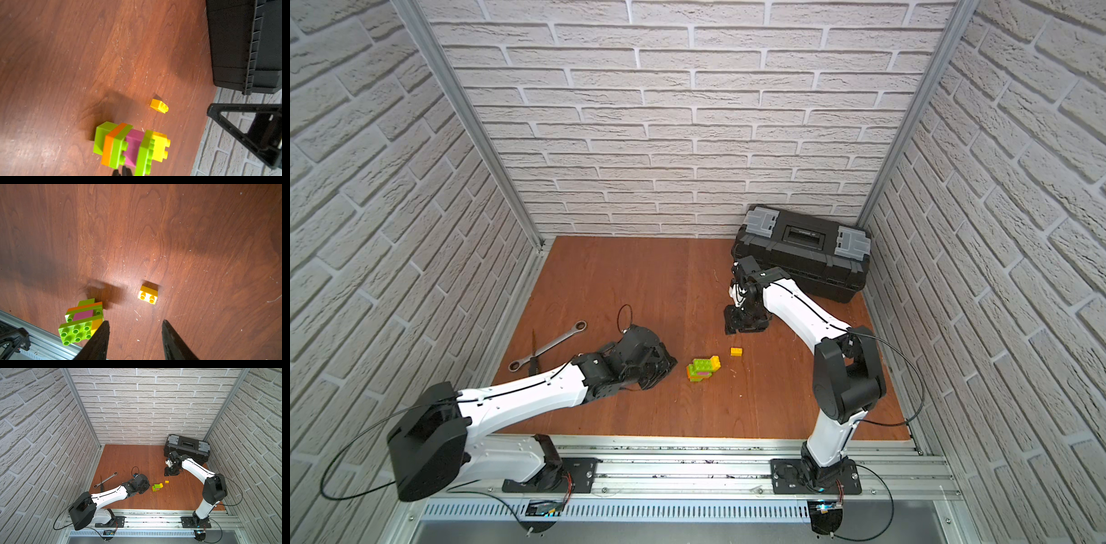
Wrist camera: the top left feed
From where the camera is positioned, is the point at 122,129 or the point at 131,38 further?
the point at 131,38

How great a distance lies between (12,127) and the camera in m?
0.11

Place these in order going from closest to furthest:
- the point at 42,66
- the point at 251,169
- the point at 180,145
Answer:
the point at 42,66
the point at 180,145
the point at 251,169

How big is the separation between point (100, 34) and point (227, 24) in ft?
1.20

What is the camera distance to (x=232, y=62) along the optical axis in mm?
473

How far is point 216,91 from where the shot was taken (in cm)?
70.9

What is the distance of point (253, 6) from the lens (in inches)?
13.43

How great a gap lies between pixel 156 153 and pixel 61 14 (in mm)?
177

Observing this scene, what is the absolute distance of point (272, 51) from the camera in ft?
1.34

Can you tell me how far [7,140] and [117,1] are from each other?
0.19m

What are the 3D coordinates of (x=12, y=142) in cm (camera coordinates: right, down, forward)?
(-12.0, 4.8, 11.0)

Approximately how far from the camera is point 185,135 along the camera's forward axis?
45.3 centimetres

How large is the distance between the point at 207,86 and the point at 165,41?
334 mm

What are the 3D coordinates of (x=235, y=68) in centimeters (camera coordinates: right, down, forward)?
(29.4, -5.5, 48.3)

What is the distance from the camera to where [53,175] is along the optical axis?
144 millimetres

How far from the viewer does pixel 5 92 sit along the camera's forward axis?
103mm

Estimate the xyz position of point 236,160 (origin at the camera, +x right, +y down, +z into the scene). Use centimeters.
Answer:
(38.4, 27.8, 60.2)

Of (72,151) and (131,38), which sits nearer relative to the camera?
(72,151)

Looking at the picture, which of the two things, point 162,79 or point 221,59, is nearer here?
point 162,79

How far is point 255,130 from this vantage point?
8.02 inches

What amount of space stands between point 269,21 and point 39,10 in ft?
1.47

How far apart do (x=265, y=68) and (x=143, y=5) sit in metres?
0.42

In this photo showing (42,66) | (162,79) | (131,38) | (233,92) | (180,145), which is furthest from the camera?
(233,92)
